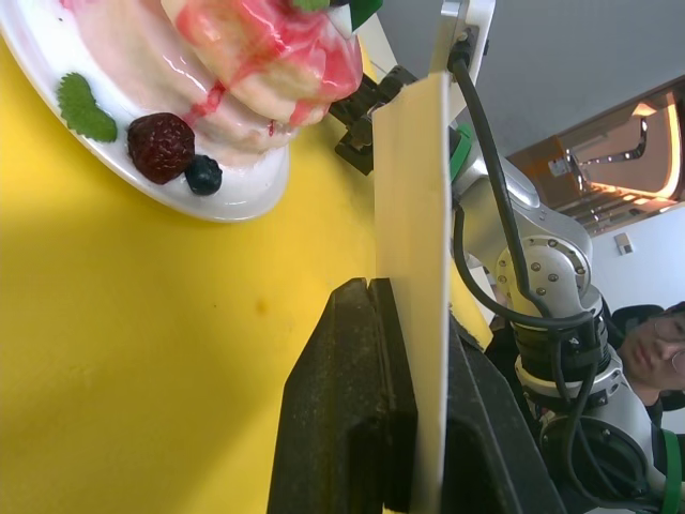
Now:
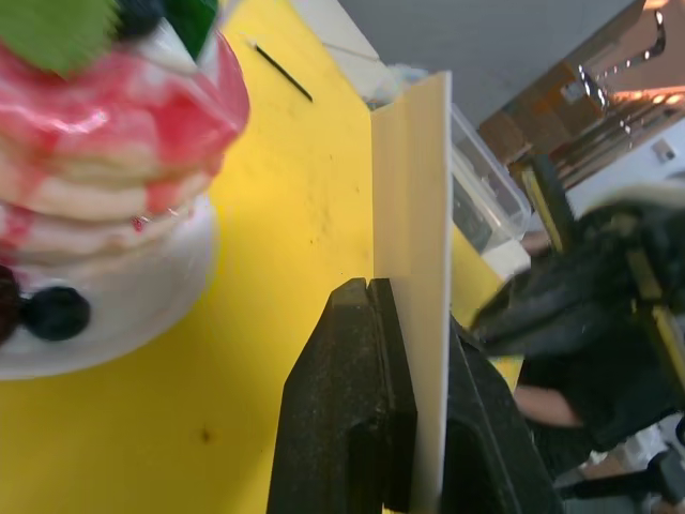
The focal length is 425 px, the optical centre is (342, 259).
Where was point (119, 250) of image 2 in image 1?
[251, 144]
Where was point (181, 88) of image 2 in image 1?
[341, 45]
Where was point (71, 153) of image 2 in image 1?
[281, 61]
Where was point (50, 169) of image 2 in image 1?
[260, 68]
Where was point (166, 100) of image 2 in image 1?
[333, 49]
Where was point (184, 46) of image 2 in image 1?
[351, 21]
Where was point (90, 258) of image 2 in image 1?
[231, 145]
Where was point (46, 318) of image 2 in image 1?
[200, 174]
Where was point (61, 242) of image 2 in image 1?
[228, 123]
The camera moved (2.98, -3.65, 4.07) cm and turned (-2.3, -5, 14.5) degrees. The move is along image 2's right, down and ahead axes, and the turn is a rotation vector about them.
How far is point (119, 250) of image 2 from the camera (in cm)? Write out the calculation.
Same point in image 1: (251, 144)
Lens distortion: small
With the camera's turn undone = (251, 144) rotated by (2.3, 5, -14.5) degrees = (260, 150)
Disparity in x = 260 - 119 = 141 px
Pixels from centre = 260 - 342 = -82 px
Depth = (focal length * move right - pixels from centre * move ahead) / disparity = (425 * 2.98 - (-82) * 4.07) / 141 = (1266.5 - (-333.74)) / 141 = 1600.24 / 141 = 11.3 cm
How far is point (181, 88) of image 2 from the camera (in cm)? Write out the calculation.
Same point in image 1: (341, 45)
Lens distortion: small
With the camera's turn undone = (341, 45) rotated by (2.3, 5, -14.5) degrees = (321, 26)
Disparity in x = 321 - 181 = 140 px
Pixels from centre = 321 - 342 = -21 px
Depth = (focal length * move right - pixels from centre * move ahead) / disparity = (425 * 2.98 - (-21) * 4.07) / 140 = (1266.5 - (-85.47)) / 140 = 1351.97 / 140 = 9.7 cm
